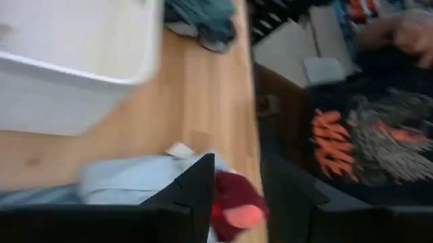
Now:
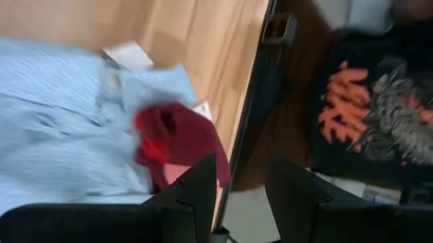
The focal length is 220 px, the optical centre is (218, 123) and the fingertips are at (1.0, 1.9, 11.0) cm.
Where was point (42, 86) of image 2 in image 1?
[146, 180]
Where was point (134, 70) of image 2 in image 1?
[187, 158]
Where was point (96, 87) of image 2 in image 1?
[171, 174]
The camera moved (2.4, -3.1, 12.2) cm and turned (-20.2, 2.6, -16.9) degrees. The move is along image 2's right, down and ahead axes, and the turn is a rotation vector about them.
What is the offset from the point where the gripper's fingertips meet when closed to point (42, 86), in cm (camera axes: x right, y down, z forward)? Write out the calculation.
Same point in image 1: (146, 180)
Lens distortion: small
With the camera's turn undone = (146, 180) rotated by (20.2, -2.6, 16.9) degrees = (134, 78)
Disparity in x = 134 − 42 = 92 px
Pixels from centre = 134 − 218 = -84 px
Depth = (focal length × move right − pixels from centre × move ahead) ÷ disparity = (220 × 2.4 − (-84) × 12.2) ÷ 92 = (528 − (-1024.8)) ÷ 92 = 1552.8 ÷ 92 = 16.9 cm
Right of the camera ≈ -13.7 cm
Down from the camera ≈ -2.9 cm
From the fingertips = (right, down, depth) − fingertips = (-13.7, -2.9, 16.9) − (1.0, 1.9, 11.0) = (-14.7, -4.8, 5.9) cm
Between the fingers? no
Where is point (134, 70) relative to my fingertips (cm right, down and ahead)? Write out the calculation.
Same point in image 1: (187, 158)
Lens distortion: small
With the camera's turn undone = (187, 158) rotated by (20.2, -2.6, 16.9) degrees = (179, 68)
Disparity in x = 179 − 134 = 45 px
Pixels from centre = 179 − 218 = -39 px
Depth = (focal length × move right − pixels from centre × move ahead) ÷ disparity = (220 × 2.4 − (-39) × 12.2) ÷ 45 = (528 − (-475.8)) ÷ 45 = 1003.8 ÷ 45 = 22.3 cm
Right of the camera = (x − centre x) × depth ÷ focal length = (134 − 218) × 22.3 ÷ 220 = -8.5 cm
Down from the camera = (y − centre y) × depth ÷ focal length = (70 − 123) × 22.3 ÷ 220 = -5.4 cm
From the fingertips = (right, down, depth) − fingertips = (-8.5, -5.4, 22.3) − (1.0, 1.9, 11.0) = (-9.5, -7.3, 11.3) cm
Between the fingers? no
